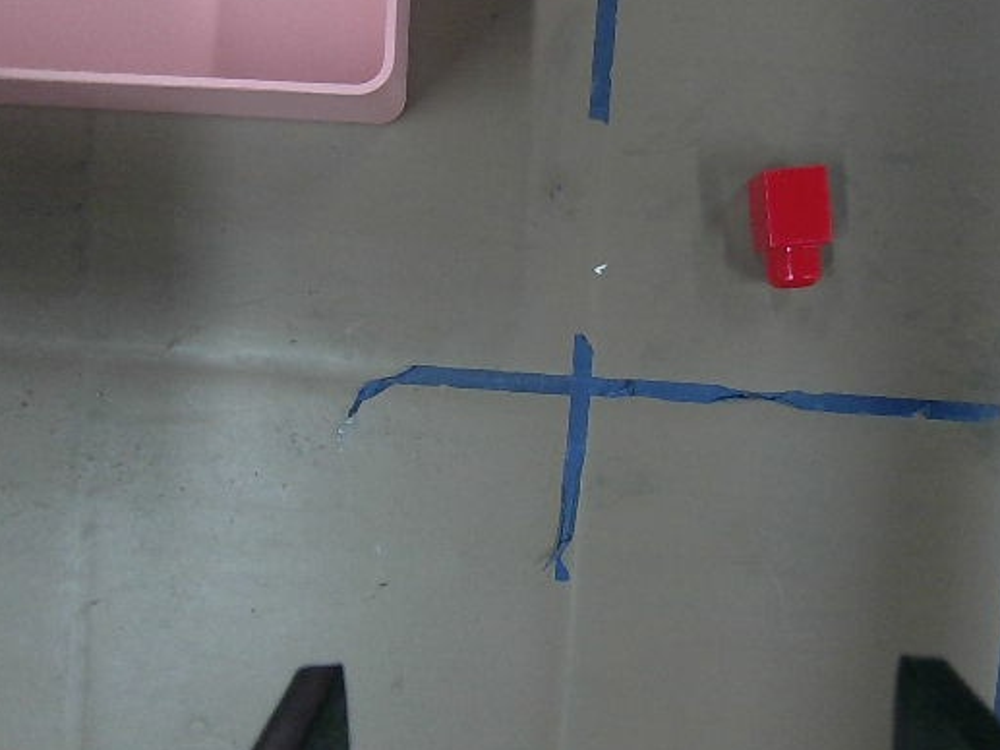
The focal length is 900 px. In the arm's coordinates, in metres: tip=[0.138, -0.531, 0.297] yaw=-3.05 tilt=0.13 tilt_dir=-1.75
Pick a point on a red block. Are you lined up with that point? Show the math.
Red block: pixel (792, 217)
Spot straight below the gripper: (556, 476)
Offset right in the picture ≈ 0.113 m
Offset up in the picture ≈ 0.125 m
Picture right, in the arm's axes = (cos(yaw), sin(yaw)) = (cos(-3.05), sin(-3.05)) = (-0.996, -0.091)
Picture up, in the arm's axes = (-sin(yaw), cos(yaw)) = (0.091, -0.996)
Move = offset right · picture right + offset up · picture up = 0.113 · (-0.996, -0.091) + 0.125 · (0.091, -0.996) = (-0.101, -0.135) m
Target = tip + move = (0.138, -0.531) + (-0.101, -0.135) = (0.037, -0.666) m
Length of the move = √((-0.101)² + (-0.135)²) = 0.169 m
Lined up (within 0.02 m)? 0.169 ≥ 0.02, so no
